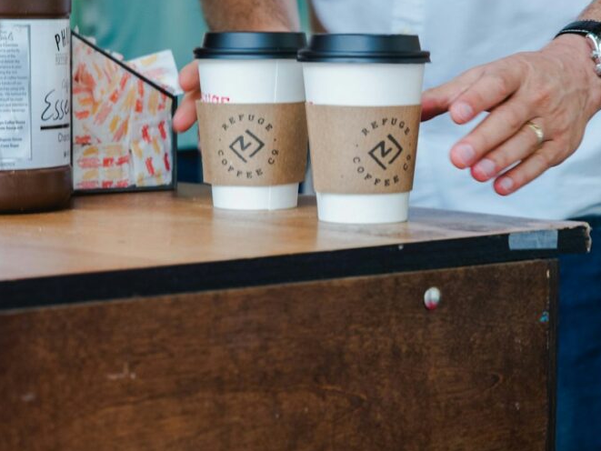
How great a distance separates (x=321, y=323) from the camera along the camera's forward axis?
0.88 meters

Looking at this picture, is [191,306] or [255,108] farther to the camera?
[255,108]

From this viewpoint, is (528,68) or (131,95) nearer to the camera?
(528,68)

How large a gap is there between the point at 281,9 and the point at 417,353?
73cm

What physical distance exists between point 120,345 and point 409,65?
336mm

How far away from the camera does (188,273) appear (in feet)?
2.70

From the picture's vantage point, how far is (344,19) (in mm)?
1643

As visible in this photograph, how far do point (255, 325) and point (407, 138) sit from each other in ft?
0.80

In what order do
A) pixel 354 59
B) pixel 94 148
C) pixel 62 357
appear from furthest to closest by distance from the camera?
1. pixel 94 148
2. pixel 354 59
3. pixel 62 357

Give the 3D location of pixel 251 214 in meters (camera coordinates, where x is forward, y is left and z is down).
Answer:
(1.10, 0.04, -0.01)

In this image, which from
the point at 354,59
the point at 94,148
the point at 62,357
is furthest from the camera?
the point at 94,148

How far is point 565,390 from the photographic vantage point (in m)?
1.53

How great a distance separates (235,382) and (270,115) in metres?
0.31

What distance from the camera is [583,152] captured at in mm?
1522

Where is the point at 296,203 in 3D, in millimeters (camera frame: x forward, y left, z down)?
(1159, 3, -20)

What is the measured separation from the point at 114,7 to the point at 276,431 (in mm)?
1826

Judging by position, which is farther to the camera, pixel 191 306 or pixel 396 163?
pixel 396 163

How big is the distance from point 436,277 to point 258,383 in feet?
0.52

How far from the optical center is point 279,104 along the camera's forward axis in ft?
3.59

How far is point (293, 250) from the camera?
2.89ft

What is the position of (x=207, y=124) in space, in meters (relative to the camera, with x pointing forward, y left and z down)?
(1.11, 0.08, -0.09)

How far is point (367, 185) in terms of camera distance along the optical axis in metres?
1.02

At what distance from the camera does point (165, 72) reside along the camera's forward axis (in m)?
1.40
